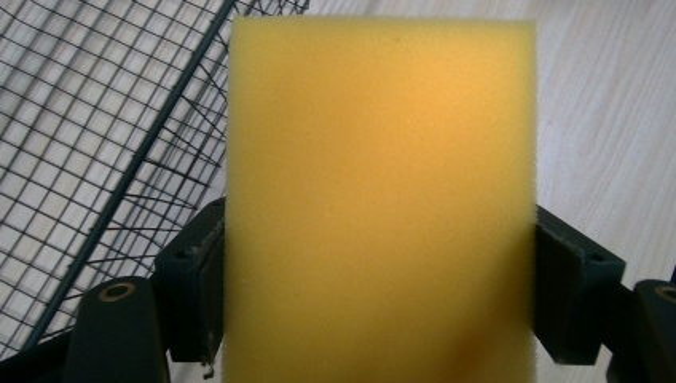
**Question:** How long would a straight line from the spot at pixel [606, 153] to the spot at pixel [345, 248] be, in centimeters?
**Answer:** 20.1 cm

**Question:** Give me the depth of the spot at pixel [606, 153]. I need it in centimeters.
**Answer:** 19.8 cm

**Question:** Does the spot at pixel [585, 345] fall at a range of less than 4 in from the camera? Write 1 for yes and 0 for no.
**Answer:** 1

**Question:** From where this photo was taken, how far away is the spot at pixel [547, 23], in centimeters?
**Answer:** 20.6 cm

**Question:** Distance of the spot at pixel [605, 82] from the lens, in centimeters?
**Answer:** 20.3 cm

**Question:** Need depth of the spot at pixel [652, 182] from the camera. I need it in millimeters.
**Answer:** 197 mm

